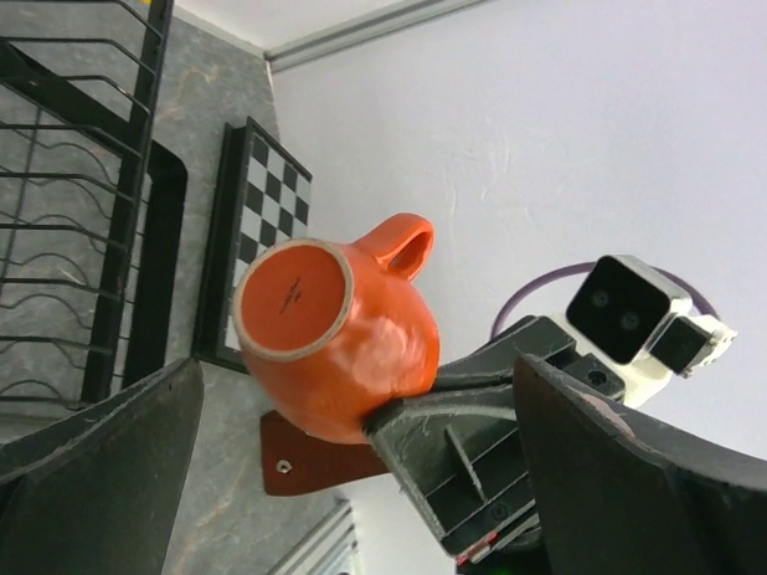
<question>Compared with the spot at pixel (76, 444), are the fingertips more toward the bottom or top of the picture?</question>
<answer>Top.</answer>
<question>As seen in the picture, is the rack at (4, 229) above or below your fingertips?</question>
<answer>Above.</answer>
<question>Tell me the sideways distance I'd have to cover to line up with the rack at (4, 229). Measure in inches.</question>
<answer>Left by 11 inches.</answer>
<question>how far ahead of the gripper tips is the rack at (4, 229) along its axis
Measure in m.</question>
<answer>0.22 metres.</answer>
